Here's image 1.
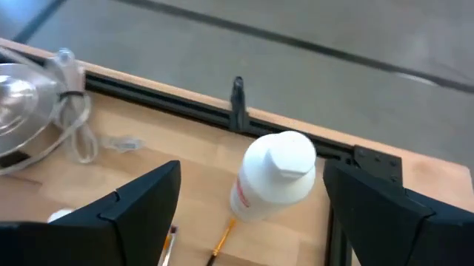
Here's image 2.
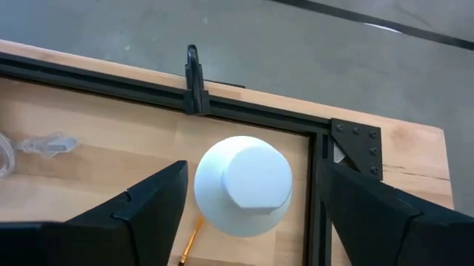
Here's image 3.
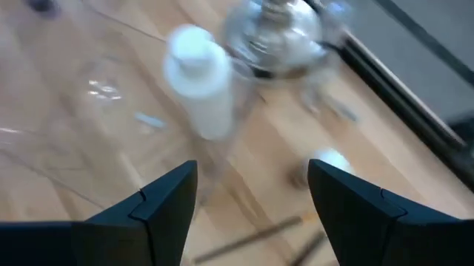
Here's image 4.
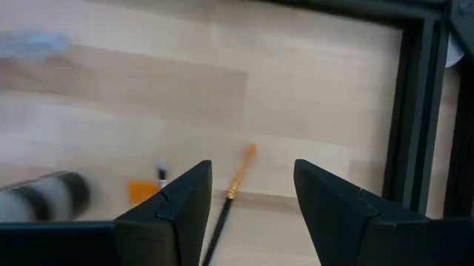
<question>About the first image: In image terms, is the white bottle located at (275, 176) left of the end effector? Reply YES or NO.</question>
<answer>NO</answer>
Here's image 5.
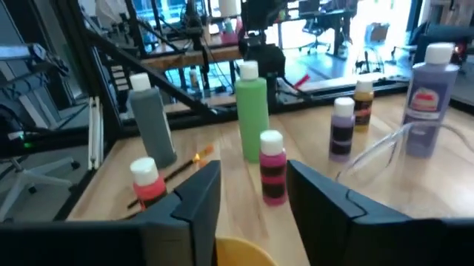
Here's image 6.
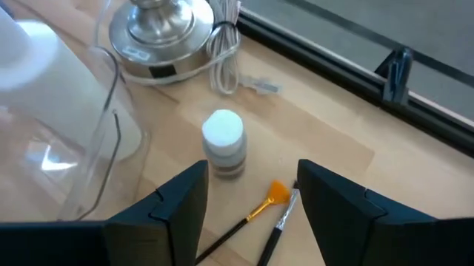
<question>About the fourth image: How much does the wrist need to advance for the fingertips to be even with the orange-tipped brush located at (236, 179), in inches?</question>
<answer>~2.3 inches</answer>
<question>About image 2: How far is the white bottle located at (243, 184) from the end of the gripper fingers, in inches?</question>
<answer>~0.8 inches</answer>
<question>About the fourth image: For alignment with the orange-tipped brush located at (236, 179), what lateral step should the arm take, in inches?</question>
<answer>0.4 inches left</answer>
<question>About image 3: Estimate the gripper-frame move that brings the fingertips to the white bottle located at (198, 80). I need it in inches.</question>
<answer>1.5 inches left; 1.2 inches up; 2.9 inches forward</answer>
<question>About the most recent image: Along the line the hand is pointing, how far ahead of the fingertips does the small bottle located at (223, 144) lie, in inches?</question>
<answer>~1.7 inches</answer>
